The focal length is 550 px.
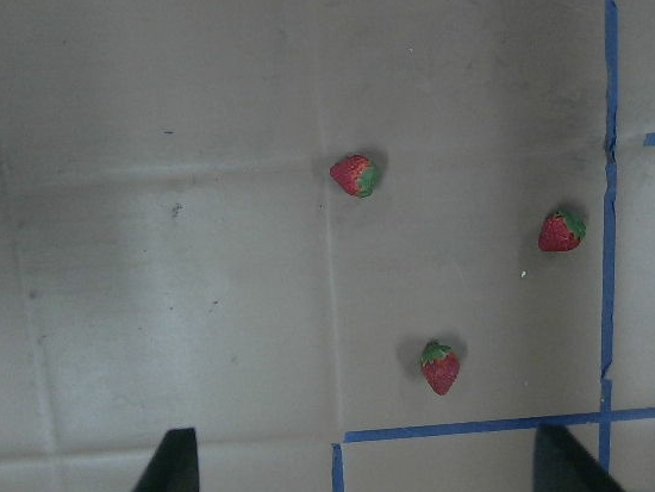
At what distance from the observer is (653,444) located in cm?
49.5

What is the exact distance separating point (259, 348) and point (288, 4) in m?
0.276

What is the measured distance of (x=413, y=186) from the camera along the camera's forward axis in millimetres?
448

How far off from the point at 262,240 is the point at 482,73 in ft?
0.718

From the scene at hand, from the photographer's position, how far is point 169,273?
0.452m

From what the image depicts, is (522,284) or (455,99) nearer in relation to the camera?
(455,99)

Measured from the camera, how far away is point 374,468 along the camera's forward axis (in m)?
0.490

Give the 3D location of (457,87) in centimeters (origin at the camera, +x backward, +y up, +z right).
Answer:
(-43.6, 12.5, 10.2)

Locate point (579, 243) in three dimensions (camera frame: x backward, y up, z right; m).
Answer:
(-0.460, 0.002, 0.208)

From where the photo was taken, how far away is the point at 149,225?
44.5 cm

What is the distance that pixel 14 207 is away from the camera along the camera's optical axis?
43.9cm

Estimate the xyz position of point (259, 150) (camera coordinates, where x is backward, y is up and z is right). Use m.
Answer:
(-0.439, 0.076, -0.054)

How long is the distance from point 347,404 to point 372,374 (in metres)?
0.034

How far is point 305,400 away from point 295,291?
3.82 inches

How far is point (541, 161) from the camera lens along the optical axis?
0.448 m

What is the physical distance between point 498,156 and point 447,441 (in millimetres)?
249

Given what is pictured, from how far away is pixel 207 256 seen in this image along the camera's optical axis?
451 millimetres

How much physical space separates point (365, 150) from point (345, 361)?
6.98 inches

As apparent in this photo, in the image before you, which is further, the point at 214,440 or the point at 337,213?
the point at 214,440

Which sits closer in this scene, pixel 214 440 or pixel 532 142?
pixel 532 142

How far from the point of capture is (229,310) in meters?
0.460
